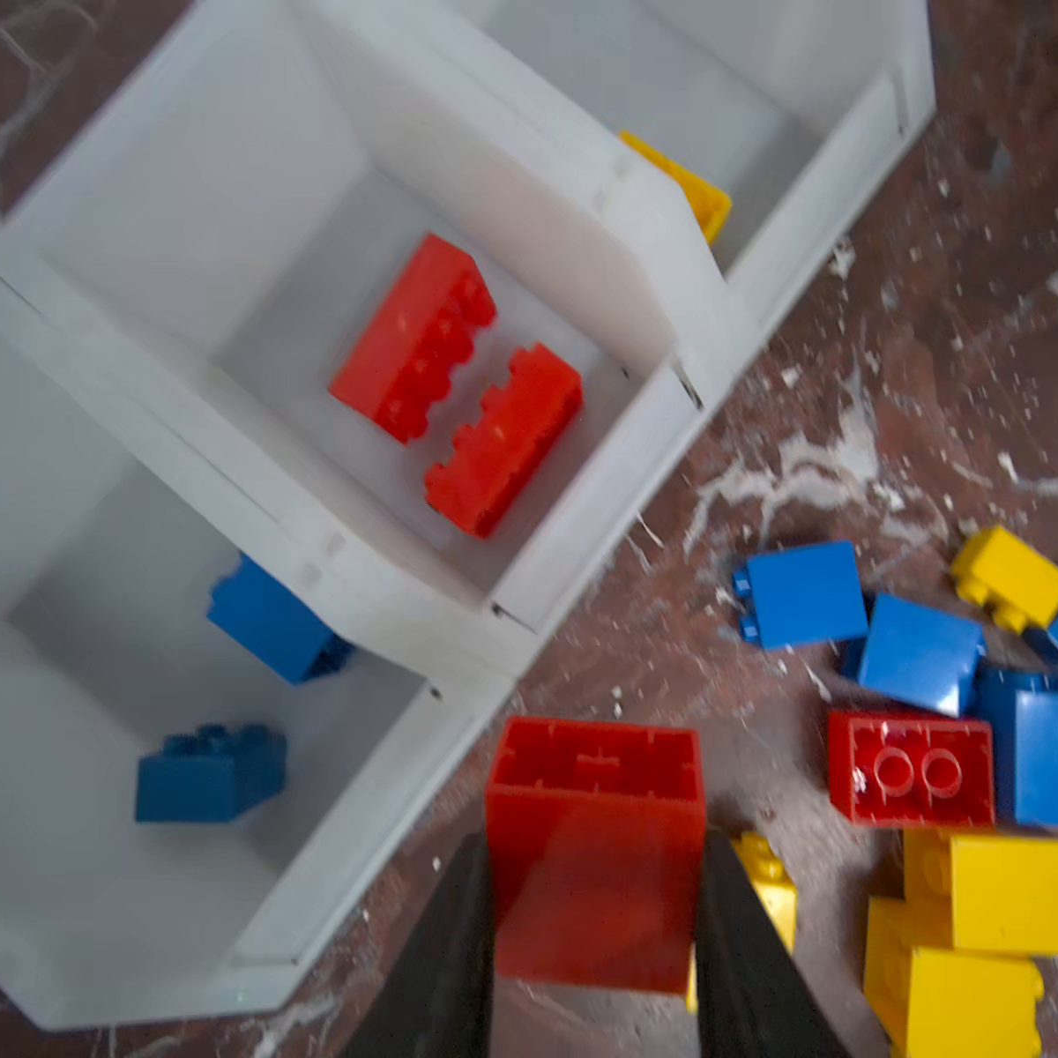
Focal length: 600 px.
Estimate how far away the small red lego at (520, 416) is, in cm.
19.3
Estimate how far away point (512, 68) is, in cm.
16.4
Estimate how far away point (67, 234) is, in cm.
16.7
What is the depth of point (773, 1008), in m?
0.061
